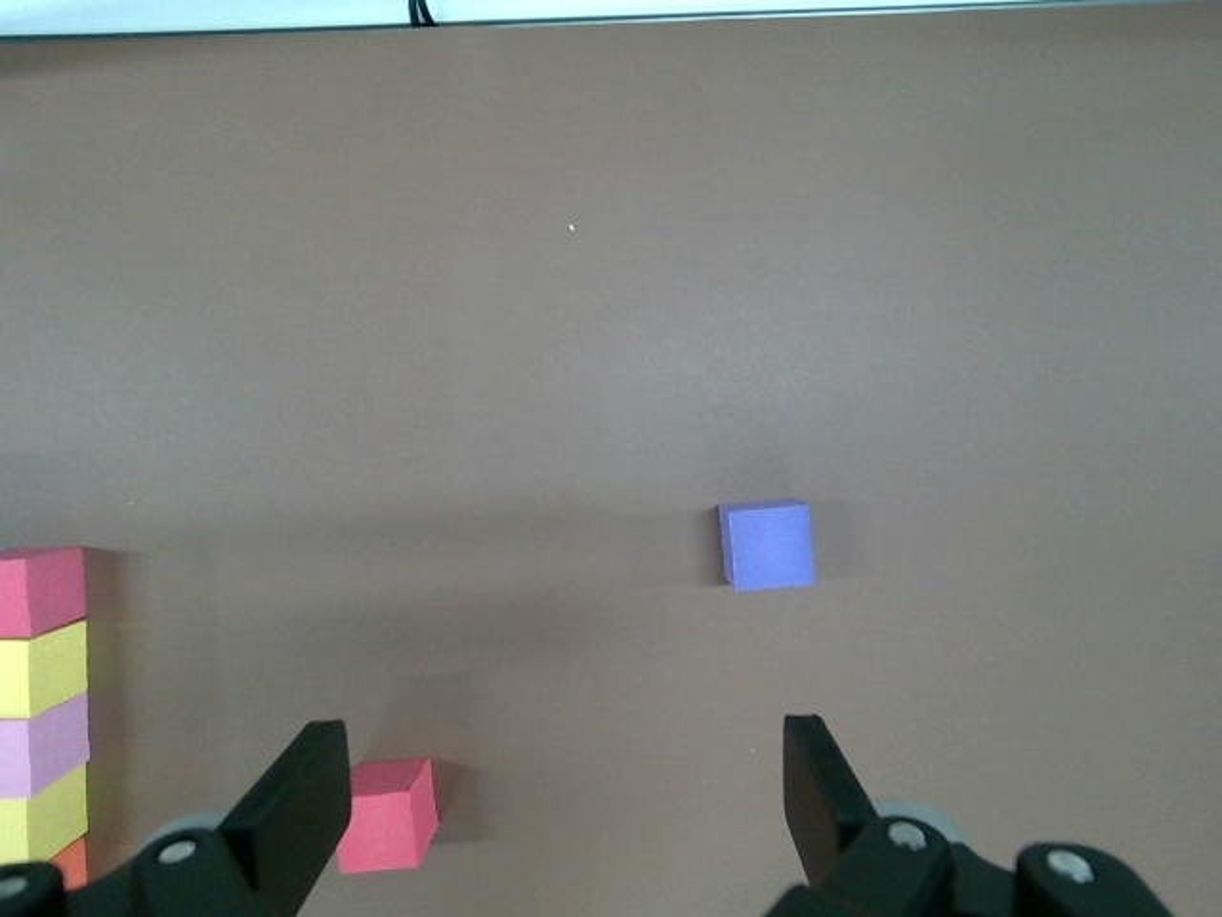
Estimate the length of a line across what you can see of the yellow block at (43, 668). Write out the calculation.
True size: about 6.0 cm
Edges: (43, 635), (43, 711)
Size in pixels = 711 - 635 = 76 px
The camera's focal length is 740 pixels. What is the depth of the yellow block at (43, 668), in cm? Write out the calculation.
Depth = focal length * true size / size in pixels = 740 * 6.0 / 76 = 58.4 cm
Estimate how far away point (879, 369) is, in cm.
59.6
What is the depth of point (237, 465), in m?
0.605
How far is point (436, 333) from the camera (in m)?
0.599
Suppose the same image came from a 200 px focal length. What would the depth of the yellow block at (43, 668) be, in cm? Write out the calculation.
Depth = focal length * true size / size in pixels = 200 * 6.0 / 76 = 15.8 cm
